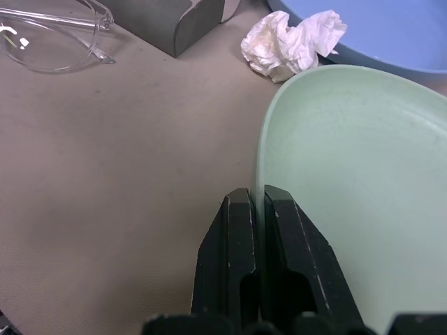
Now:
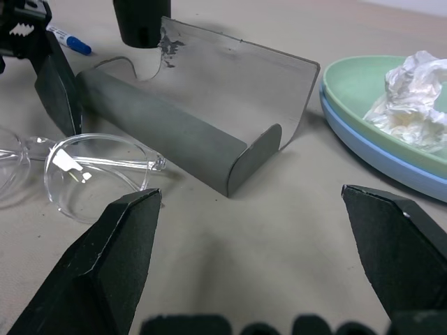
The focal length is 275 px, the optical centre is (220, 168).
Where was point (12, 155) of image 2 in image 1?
out of view
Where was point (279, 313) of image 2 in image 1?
[215, 138]
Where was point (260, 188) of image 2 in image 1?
[203, 53]
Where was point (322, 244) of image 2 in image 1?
[252, 96]
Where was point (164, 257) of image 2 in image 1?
[120, 101]
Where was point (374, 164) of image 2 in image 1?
hidden
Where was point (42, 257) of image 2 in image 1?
[1, 98]
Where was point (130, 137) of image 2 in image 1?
out of view
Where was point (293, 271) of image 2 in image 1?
[228, 113]
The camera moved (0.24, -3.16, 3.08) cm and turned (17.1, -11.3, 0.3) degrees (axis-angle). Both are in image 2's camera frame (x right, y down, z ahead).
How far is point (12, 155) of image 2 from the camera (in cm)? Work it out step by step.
Same point in image 1: out of view, so can't triangulate
Estimated depth ≈ 16.9 cm
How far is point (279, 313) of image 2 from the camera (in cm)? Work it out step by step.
Same point in image 1: (215, 138)
Lens distortion: small
Without the rotation = (215, 138) rotated by (-17.1, 11.3, -0.3) degrees = (271, 221)
Disparity in y = 221 − 313 = -92 px
Pixels from centre = 221 − 168 = 53 px
Depth = (focal length × move down − pixels from centre × move ahead) / disparity = (275 × (-3.16) − 53 × 3.08) / (-92) = (-869 − 163.24) / (-92) = -1032.24 / (-92) = 11.2 cm
